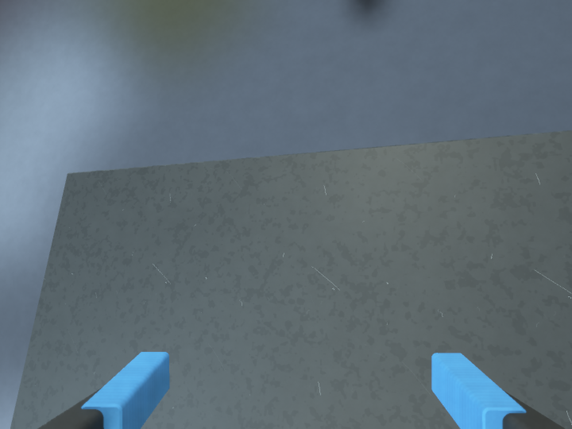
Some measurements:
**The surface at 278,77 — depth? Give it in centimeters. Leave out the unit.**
142.6

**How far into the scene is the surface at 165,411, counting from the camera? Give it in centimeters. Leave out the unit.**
37.0

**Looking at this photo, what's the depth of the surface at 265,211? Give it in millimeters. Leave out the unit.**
394

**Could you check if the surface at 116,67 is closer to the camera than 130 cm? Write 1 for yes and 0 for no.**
0

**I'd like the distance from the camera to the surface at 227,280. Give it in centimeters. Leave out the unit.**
38.7

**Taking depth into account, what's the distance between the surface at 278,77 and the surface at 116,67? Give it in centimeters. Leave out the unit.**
86.2

